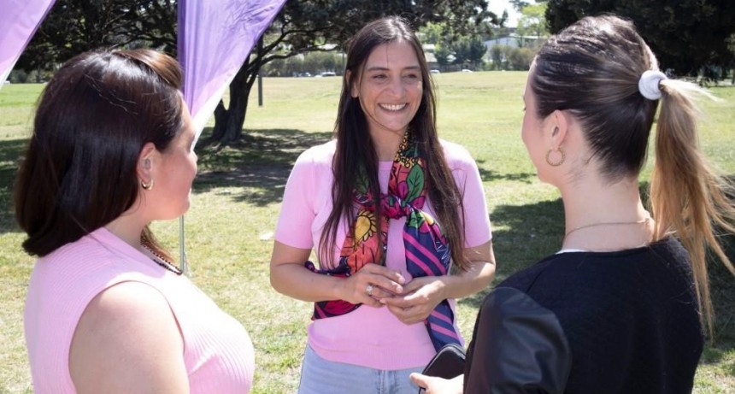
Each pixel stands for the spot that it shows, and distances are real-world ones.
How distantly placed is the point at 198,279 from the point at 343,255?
4.68 meters

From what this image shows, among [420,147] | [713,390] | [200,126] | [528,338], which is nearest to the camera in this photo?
[528,338]

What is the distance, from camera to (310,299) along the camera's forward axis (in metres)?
2.43

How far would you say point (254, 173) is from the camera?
14164 mm

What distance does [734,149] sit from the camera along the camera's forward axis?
15656mm

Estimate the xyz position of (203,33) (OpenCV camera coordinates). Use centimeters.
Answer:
(-88, -88, 380)

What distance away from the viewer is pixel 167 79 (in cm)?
162

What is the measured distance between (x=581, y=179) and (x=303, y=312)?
4493mm

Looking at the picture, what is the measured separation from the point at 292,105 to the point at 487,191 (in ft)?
84.7

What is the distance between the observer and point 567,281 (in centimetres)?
131

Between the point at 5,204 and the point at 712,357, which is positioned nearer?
the point at 712,357

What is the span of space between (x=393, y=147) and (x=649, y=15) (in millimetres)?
6097

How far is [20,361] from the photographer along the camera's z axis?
4812 mm

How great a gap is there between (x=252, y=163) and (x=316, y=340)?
44.0ft

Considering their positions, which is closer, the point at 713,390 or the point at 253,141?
the point at 713,390

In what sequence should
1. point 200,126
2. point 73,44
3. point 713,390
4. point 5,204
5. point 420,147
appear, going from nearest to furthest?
point 420,147
point 200,126
point 713,390
point 5,204
point 73,44

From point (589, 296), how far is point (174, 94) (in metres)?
1.01

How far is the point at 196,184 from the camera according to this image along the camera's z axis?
12.6m

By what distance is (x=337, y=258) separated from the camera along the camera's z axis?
242 centimetres

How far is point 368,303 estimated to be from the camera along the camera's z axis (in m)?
2.27

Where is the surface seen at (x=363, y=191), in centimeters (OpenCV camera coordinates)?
(-1, -2, 240)

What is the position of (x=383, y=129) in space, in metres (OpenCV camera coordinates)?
(0.06, -0.25, 2.56)

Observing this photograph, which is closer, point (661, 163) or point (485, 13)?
point (661, 163)
